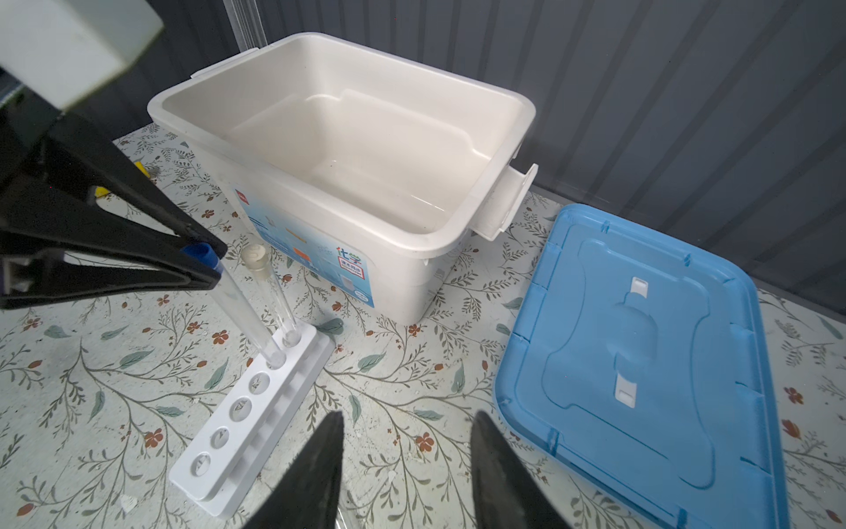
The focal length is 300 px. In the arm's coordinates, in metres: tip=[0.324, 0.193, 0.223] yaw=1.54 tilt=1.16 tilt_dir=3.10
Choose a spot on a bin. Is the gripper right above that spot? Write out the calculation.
Bin: at (354, 147)
Going straight down, the gripper lands at: (393, 486)
Gap right in the picture ≈ -0.075 m
Gap up in the picture ≈ 0.407 m
Picture right, in the arm's axes = (cos(yaw), sin(yaw)) = (cos(1.54), sin(1.54)) = (0.031, 1.000)
Picture up, in the arm's axes = (-sin(yaw), cos(yaw)) = (-1.000, 0.031)
Move = gap right × picture right + gap up × picture up = -0.075 × (0.031, 1.000) + 0.407 × (-1.000, 0.031) = (-0.409, -0.062) m
Target = tip + move = (0.324, 0.193) + (-0.409, -0.062) = (-0.085, 0.131) m
Length of the move = √((-0.409)² + (-0.062)²) = 0.414 m
Lined up (within 0.02 m)? 0.414 ≥ 0.02, so no
